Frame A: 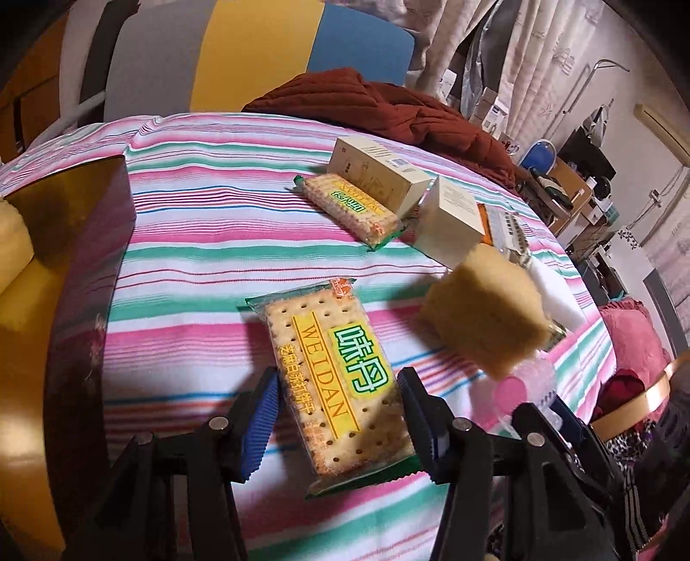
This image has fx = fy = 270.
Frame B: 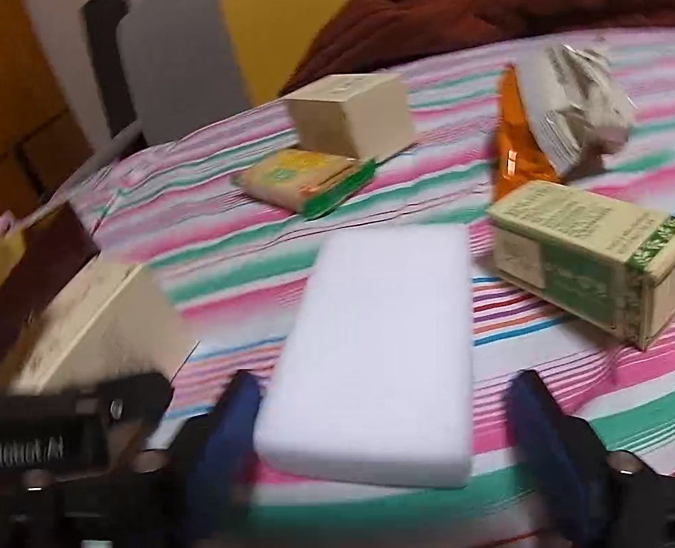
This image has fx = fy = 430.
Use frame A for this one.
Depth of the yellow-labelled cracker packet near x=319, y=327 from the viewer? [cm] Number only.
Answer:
12.0
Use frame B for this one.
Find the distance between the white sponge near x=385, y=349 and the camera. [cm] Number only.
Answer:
12.1
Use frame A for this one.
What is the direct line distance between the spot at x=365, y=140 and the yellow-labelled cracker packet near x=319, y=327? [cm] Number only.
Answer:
22.9
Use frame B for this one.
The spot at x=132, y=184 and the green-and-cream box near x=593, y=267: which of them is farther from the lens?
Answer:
spot at x=132, y=184
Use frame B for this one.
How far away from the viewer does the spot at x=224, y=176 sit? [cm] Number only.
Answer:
36.3
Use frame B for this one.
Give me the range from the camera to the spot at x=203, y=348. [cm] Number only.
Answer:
18.9
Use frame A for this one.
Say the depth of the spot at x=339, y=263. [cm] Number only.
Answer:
19.5
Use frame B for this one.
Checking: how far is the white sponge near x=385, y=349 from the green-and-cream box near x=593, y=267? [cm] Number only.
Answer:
6.7
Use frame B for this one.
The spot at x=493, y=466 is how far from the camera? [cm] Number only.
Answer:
10.3
